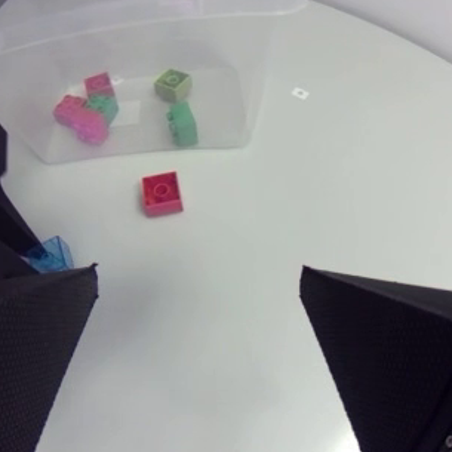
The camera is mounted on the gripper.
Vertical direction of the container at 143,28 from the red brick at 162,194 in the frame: up
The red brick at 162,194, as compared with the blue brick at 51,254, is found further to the right in the image.
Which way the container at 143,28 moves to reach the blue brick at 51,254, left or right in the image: left.
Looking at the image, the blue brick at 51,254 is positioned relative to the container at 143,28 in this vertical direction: down.
